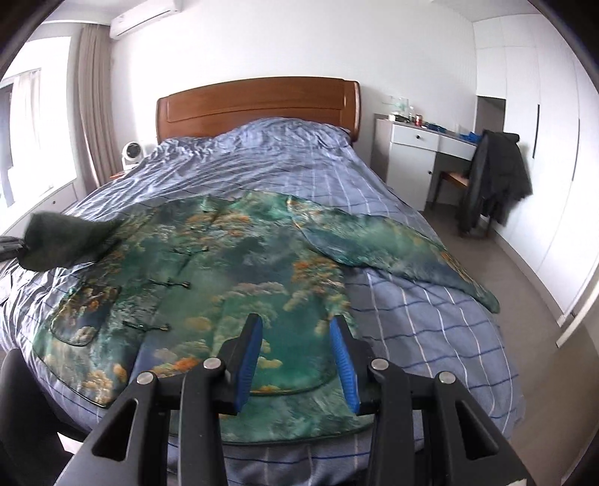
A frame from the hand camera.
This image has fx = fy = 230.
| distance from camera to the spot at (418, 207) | 1.70 m. |
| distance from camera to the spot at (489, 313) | 0.27 m. |
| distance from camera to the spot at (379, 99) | 1.56 m. |
